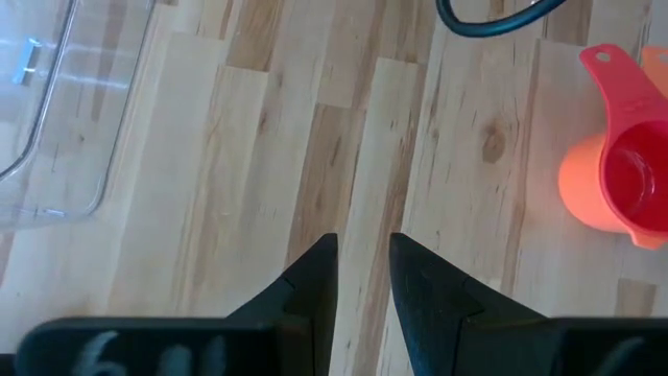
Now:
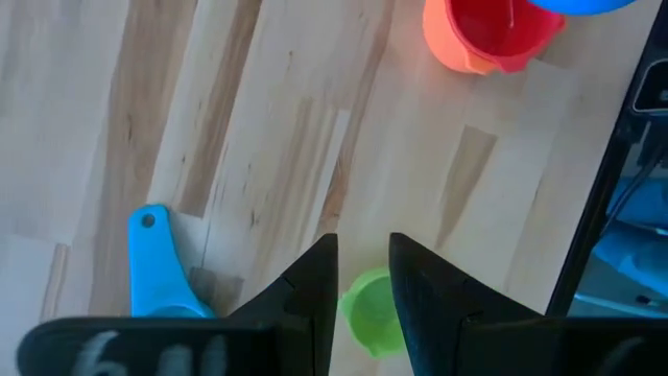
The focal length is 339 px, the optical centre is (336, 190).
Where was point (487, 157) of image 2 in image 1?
[651, 307]
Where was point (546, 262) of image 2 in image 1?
out of view
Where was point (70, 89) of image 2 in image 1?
[246, 290]
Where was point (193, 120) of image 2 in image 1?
[354, 306]
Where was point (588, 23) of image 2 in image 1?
out of view
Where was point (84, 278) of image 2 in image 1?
out of view
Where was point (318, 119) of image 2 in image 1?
hidden
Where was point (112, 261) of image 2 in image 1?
out of view
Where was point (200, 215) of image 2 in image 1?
out of view
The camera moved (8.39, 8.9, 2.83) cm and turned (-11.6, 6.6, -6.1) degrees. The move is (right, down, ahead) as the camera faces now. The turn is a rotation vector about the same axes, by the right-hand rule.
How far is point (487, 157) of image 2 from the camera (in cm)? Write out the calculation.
Match in image 1: (651, 307)
Lens distortion: small
With the camera's turn undone = (651, 307) rotated by (11.6, -6.6, 6.1) degrees = (563, 254)
Disparity in y = 254 - 157 = 97 px
Pixels from centre = 254 - 190 = 64 px
Depth = (focal length * move down - pixels from centre * move ahead) / disparity = (339 * 8.9 - 64 * 2.83) / 97 = (3017.1 - 181.12) / 97 = 2835.98 / 97 = 29.2 cm
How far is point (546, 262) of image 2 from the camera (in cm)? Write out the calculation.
Match in image 1: out of view, so can't triangulate
Estimated depth: about 30.6 cm
